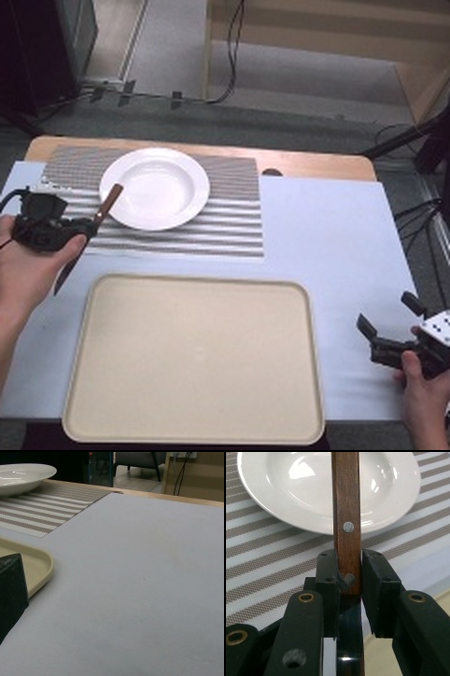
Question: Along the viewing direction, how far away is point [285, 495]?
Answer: 22.3 cm

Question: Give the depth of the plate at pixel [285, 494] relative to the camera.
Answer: 22.5 cm

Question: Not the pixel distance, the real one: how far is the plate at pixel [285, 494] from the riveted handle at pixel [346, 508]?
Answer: 14.6 cm

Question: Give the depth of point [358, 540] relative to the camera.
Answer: 10.2 cm

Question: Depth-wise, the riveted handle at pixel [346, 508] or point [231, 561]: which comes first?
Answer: the riveted handle at pixel [346, 508]

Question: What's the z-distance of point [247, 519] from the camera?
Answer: 22.1 cm

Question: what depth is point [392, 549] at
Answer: 23.7 cm

